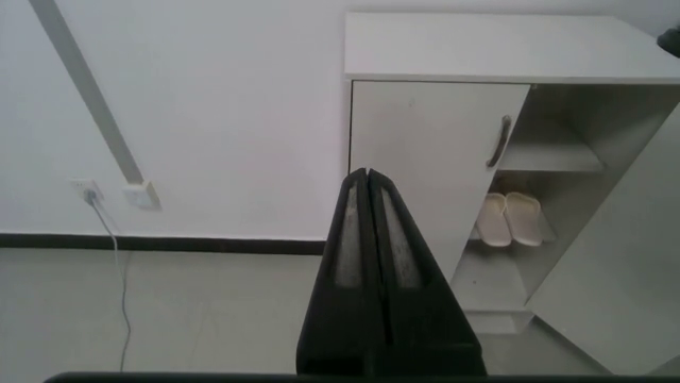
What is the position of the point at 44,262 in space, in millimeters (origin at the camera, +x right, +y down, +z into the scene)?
(-938, 212, 1115)

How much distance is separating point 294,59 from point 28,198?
0.900 m

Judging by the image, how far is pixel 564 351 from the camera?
37.39 inches

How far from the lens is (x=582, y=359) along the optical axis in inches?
36.80

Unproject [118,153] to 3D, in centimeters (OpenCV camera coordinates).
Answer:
(-53.8, -10.3, 85.6)

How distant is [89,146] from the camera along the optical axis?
2.827 feet

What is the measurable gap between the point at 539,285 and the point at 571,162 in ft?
1.049

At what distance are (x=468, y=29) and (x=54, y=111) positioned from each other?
890 millimetres

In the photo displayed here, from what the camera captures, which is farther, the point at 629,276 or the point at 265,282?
the point at 265,282

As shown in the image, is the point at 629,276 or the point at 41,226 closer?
the point at 629,276

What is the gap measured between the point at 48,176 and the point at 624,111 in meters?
1.311

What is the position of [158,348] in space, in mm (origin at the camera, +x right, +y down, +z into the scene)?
(-479, 409, 934)

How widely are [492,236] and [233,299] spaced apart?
733 mm

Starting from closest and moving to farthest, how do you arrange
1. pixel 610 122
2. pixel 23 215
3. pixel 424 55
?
pixel 424 55 < pixel 610 122 < pixel 23 215

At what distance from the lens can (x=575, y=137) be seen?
700 mm

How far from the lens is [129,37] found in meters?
0.678

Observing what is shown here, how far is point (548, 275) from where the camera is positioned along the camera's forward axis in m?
0.767

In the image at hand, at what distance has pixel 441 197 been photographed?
595 millimetres

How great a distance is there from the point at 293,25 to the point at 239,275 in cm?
74.4

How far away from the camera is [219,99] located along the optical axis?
0.768 meters

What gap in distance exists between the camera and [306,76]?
72.6 centimetres

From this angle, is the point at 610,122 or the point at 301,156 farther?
the point at 301,156

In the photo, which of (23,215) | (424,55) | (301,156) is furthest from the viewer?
(23,215)
